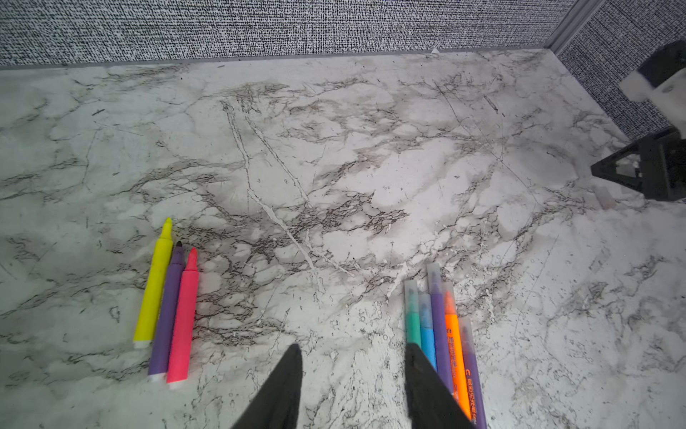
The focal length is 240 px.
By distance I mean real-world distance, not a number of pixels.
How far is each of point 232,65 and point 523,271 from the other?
52.9 centimetres

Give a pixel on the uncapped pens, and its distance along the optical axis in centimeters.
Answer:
(167, 308), 23.0 centimeters

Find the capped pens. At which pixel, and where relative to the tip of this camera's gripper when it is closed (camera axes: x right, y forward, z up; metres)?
[442, 334], offset (0.101, 0.170, -0.070)

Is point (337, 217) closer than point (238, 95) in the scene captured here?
Yes

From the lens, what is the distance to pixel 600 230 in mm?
386

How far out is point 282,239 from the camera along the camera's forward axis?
289 mm

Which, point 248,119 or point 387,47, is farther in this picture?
point 387,47

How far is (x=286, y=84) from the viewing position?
0.393 metres

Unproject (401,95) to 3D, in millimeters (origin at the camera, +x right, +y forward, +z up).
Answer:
(91, 431, 207)

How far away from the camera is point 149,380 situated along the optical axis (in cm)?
21.6

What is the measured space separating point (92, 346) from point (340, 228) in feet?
0.854

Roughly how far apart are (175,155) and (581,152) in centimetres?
68.4

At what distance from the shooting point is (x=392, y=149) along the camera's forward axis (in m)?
0.377

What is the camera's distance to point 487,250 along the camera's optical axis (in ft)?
1.093

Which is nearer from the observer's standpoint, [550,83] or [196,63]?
[196,63]

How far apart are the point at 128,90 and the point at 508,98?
0.651 meters

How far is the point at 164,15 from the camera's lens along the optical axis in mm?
360

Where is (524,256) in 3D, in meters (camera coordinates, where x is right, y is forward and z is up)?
(0.245, 0.339, -0.051)

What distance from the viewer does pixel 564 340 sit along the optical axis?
0.985ft
